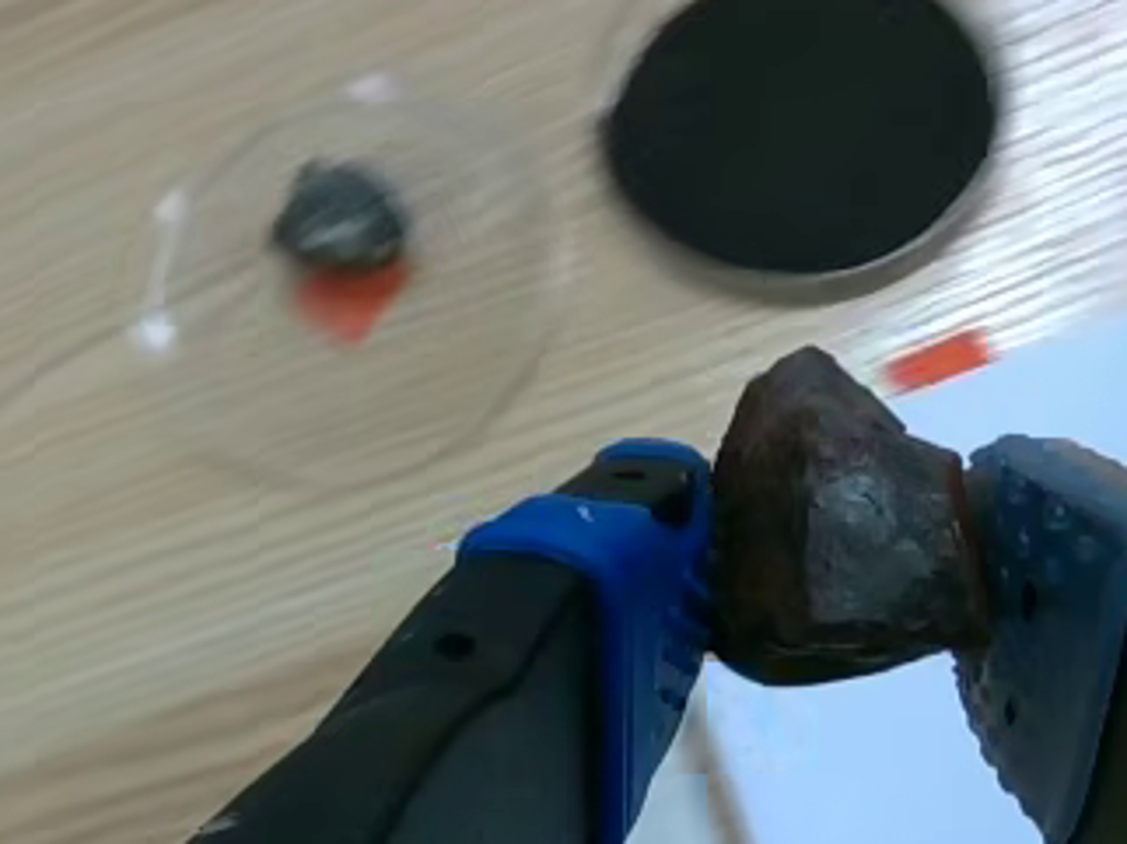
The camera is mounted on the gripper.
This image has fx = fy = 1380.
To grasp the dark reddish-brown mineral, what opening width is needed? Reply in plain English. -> It's about 1.0 inches across.
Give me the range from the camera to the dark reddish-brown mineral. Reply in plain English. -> Roughly 5.0 inches from the viewpoint.
